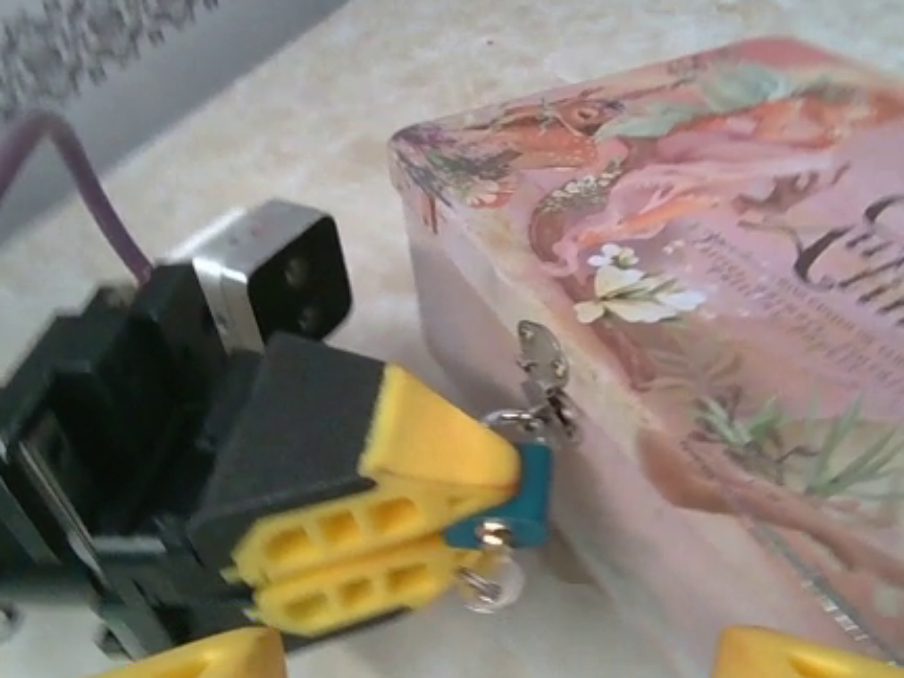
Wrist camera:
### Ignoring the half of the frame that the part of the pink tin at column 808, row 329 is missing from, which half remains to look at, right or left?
right

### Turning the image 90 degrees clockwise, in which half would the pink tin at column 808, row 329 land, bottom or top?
bottom

